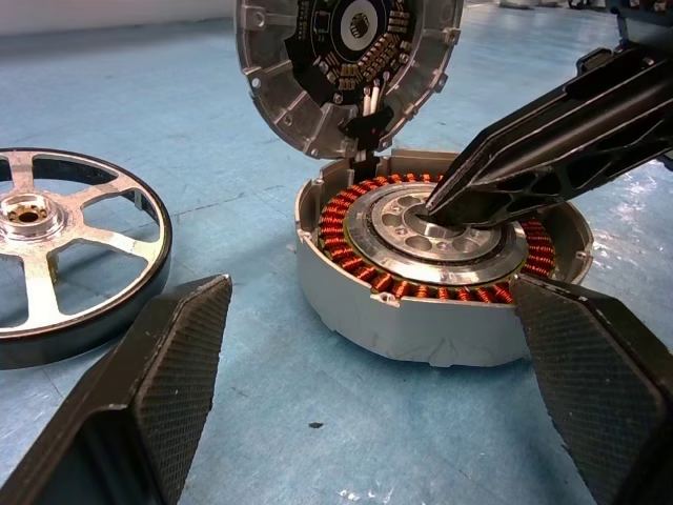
how far point x=286, y=299 from point x=449, y=236
Use millimeters. A rough figure will do.
60 millimeters

Camera-wise, point x=159, y=302 or point x=465, y=160, which is closer?
point x=159, y=302

If I drew a straight line from point x=389, y=267 to point x=465, y=160, how long would it be, in millimeters? A rough figure will do.
43 millimeters

